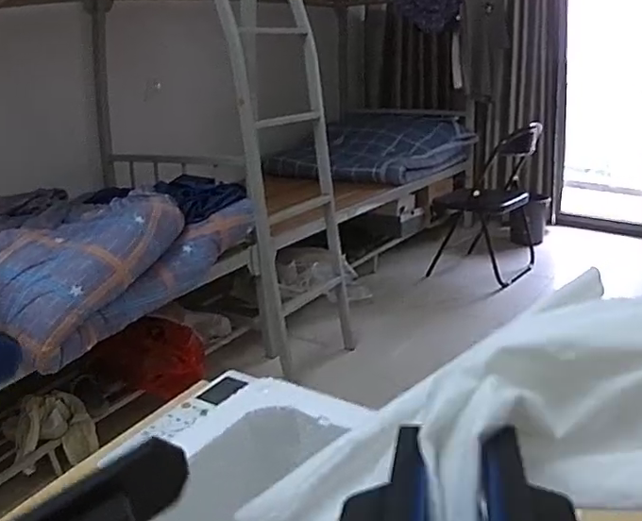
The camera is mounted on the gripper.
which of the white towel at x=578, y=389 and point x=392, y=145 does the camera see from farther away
point x=392, y=145
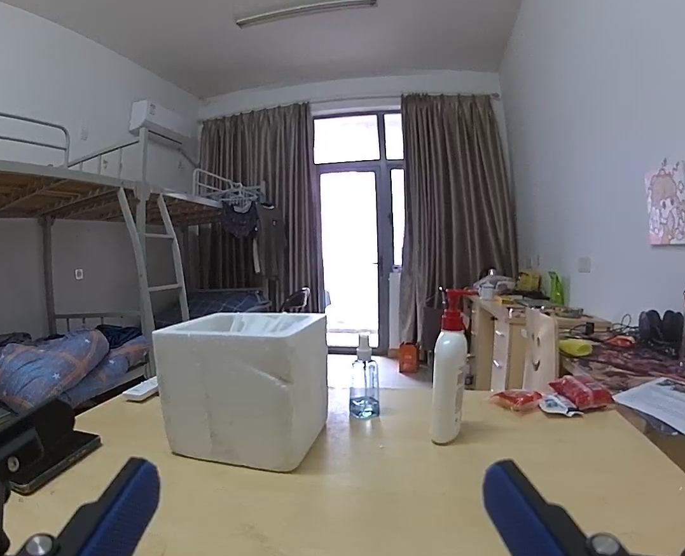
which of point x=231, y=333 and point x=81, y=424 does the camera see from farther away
point x=81, y=424
